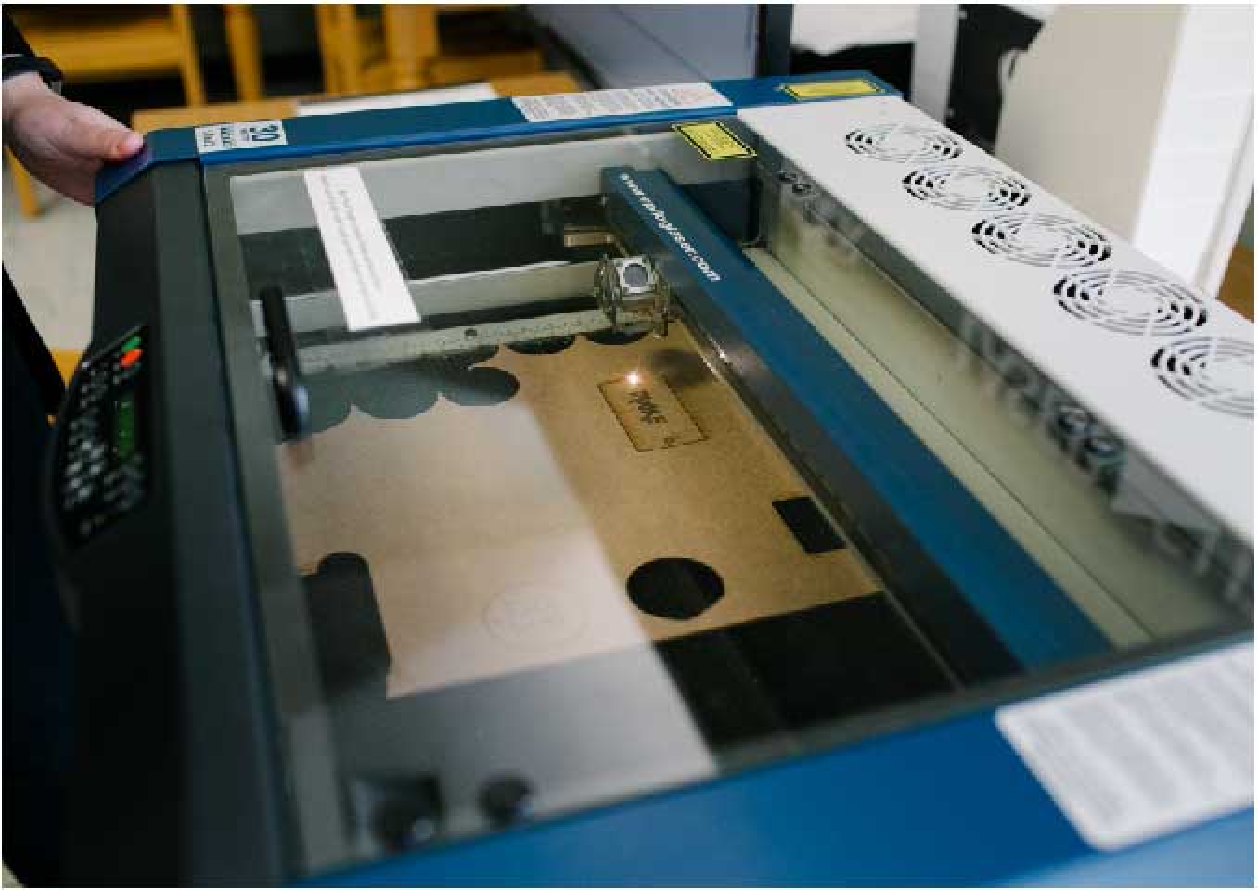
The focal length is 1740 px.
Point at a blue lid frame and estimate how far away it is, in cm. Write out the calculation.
Pixel: (448, 127)
Edges: (97, 177), (893, 88)
Size in pixels = sqrt((893 - 97)^2 + (177 - 88)^2) = 801 px
True size ≈ 64.8 cm
Depth = focal length * true size / size in pixels = 1740 * 64.8 / 801 = 140.8 cm
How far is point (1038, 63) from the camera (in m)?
1.528
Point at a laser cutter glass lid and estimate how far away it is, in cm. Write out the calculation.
Pixel: (542, 510)
Edges: (397, 160), (654, 788)
Size in pixels = sqrt((654 - 397)^2 + (788 - 160)^2) = 679 px
True size ≈ 44.3 cm
Depth = focal length * true size / size in pixels = 1740 * 44.3 / 679 = 113.5 cm
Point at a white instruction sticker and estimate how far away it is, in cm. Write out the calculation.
Pixel: (620, 102)
Edges: (518, 108), (722, 95)
Size in pixels = sqrt((722 - 518)^2 + (108 - 95)^2) = 204 px
True size ≈ 17.3 cm
Depth = focal length * true size / size in pixels = 1740 * 17.3 / 204 = 147.6 cm
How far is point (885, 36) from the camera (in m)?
1.854
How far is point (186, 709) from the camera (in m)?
0.845
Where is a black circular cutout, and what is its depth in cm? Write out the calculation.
Pixel: (674, 588)
Edges: (628, 586), (724, 588)
Size in pixels = sqrt((724 - 628)^2 + (588 - 586)^2) = 96 px
True size ≈ 6.2 cm
Depth = focal length * true size / size in pixels = 1740 * 6.2 / 96 = 112.4 cm
